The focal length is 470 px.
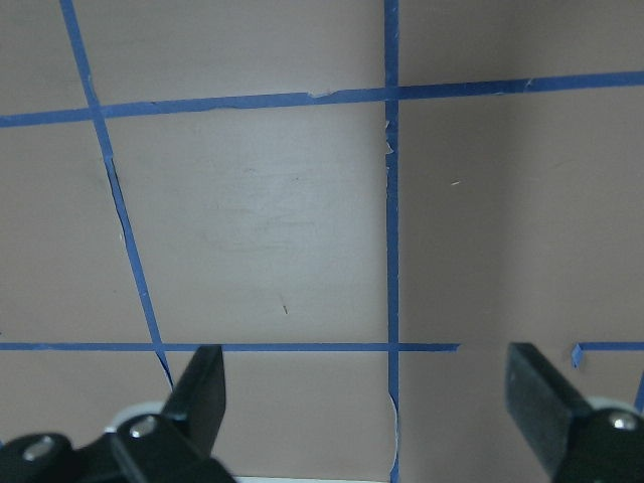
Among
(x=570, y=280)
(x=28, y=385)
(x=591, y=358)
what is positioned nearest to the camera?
(x=570, y=280)

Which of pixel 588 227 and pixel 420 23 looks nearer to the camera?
pixel 420 23

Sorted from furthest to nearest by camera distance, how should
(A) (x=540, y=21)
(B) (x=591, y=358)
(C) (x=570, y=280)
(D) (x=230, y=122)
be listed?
(B) (x=591, y=358) → (C) (x=570, y=280) → (D) (x=230, y=122) → (A) (x=540, y=21)

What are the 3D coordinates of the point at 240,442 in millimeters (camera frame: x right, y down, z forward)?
(-101, 228, 531)

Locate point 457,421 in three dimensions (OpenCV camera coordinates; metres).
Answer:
(0.132, 0.188, 0.488)

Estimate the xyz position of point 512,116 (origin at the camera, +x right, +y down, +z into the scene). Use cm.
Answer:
(13.8, -9.4, 35.5)

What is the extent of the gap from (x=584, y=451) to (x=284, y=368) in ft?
1.356

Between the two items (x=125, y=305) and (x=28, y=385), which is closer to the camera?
(x=125, y=305)

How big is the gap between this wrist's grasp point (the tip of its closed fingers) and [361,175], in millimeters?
244

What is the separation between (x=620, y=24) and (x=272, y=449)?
0.512 meters

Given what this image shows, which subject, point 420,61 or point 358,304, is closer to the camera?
point 420,61

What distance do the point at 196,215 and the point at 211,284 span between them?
0.070 meters

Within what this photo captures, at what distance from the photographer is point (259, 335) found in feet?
1.522

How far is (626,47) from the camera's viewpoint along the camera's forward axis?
328 millimetres

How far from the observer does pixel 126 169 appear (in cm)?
40.2

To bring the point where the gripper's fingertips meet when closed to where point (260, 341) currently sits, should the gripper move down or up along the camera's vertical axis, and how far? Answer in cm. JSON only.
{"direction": "down", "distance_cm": 6.2}

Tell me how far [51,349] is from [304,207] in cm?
32.5

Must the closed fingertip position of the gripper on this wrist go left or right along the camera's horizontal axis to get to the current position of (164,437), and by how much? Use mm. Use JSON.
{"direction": "left", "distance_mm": 45}

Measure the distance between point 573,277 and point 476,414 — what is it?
175 millimetres

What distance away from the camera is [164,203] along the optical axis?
41.2cm

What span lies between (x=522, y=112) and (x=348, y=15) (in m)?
0.147

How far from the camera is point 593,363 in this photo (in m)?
0.442

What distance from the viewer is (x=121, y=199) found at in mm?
414

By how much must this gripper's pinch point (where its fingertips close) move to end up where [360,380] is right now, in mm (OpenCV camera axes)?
(20, 104, 318)

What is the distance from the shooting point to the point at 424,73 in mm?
348

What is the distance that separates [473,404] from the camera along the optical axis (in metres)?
0.476

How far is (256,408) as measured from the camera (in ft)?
1.661
